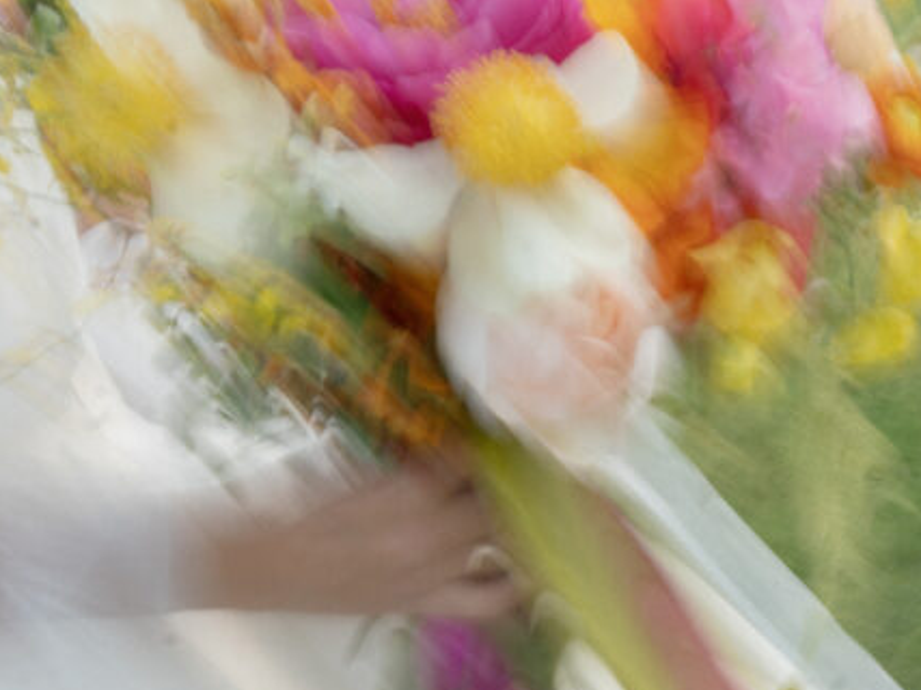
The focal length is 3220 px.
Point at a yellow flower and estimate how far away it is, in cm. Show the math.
Position in the image: (106, 108)
Edges: (70, 29), (139, 180)
Size in the image = sqrt((139 - 70)**2 + (180 - 29)**2) = 166 px
Real size ~ 5.6 cm
Depth = focal length * real size / size in the image = 3220 * 5.6 / 166 = 108.6 cm
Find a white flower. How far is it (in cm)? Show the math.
Position in the image: (527, 261)
Edges: (438, 143), (611, 438)
Size in the image = sqrt((611 - 438)**2 + (438 - 143)**2) = 342 px
Real size ~ 11.7 cm
Depth = focal length * real size / size in the image = 3220 * 11.7 / 342 = 110.2 cm
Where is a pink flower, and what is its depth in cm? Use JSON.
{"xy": [764, 9], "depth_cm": 112.0}
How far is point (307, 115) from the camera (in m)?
1.091
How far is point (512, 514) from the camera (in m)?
1.180
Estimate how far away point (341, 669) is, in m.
1.240
